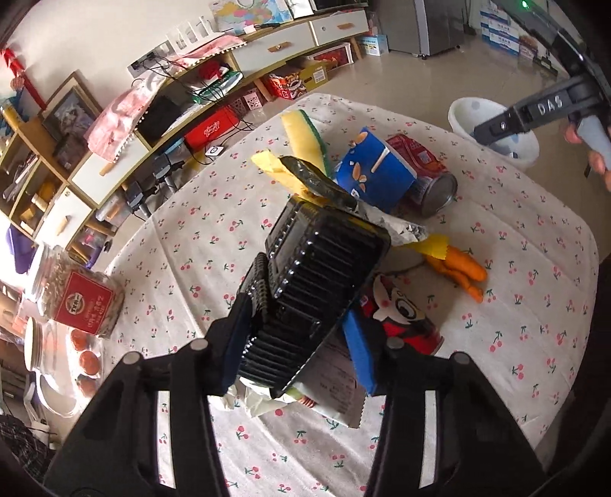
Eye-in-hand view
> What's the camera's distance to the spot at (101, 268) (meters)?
around 0.882 meters
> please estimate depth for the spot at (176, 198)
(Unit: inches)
around 13.6 inches
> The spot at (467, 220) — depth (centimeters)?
around 19.3 centimeters
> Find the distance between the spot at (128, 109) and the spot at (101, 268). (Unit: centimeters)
around 77.1 centimeters
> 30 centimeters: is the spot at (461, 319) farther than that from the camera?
nope
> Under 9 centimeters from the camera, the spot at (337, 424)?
nope
